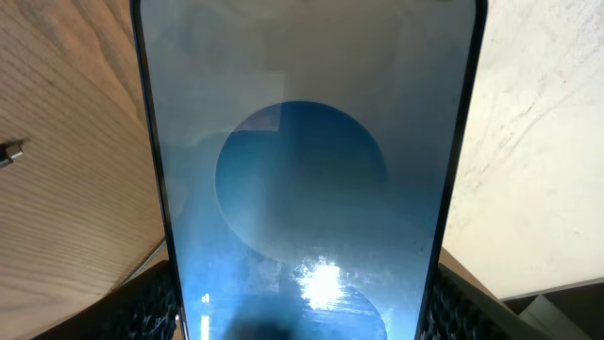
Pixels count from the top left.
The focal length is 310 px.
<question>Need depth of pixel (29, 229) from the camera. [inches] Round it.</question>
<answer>9 inches</answer>
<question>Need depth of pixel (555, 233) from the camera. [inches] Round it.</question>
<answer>18 inches</answer>
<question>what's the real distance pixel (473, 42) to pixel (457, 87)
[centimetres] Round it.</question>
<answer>1 centimetre</answer>
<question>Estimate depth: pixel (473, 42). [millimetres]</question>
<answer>62 millimetres</answer>
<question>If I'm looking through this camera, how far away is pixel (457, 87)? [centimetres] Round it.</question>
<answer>7 centimetres</answer>
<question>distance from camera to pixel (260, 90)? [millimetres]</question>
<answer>66 millimetres</answer>
